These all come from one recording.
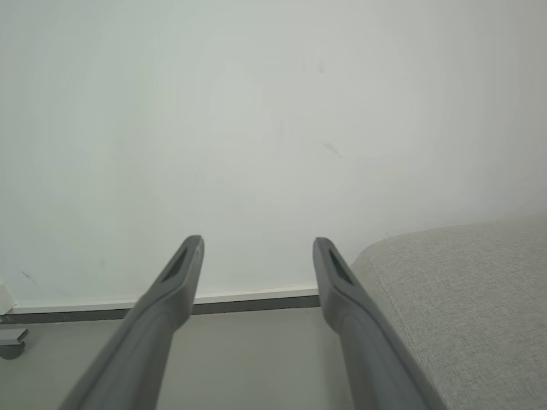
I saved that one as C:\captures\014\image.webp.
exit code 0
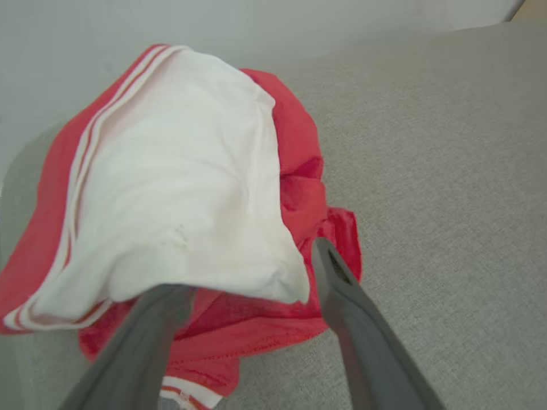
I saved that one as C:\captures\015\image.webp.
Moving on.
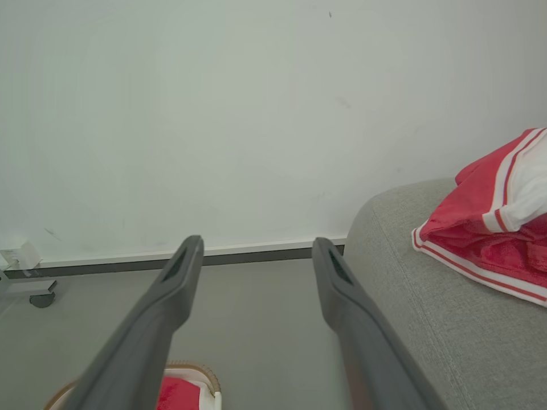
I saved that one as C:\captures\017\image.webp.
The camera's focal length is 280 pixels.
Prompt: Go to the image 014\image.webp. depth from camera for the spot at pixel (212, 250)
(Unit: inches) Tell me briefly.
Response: Approximately 27.9 in.

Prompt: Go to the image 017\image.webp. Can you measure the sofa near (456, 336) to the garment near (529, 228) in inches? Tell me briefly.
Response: Close to 4.5 in.

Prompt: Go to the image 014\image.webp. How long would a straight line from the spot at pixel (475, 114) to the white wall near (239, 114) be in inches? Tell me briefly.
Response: Best guess: 18.8 in.

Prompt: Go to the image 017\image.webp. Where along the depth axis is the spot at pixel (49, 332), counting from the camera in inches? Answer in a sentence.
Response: I'd say 27.6 in.

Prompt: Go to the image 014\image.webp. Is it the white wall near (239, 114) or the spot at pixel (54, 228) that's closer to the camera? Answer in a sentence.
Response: The white wall near (239, 114) is closer to the camera.

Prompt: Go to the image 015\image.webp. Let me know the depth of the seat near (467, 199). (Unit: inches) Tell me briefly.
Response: Estimated at 8.1 in.

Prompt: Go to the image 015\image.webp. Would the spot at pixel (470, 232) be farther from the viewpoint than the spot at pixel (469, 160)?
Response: no

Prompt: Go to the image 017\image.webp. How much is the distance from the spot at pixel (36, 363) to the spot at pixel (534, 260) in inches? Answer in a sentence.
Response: The distance is about 38.4 in.

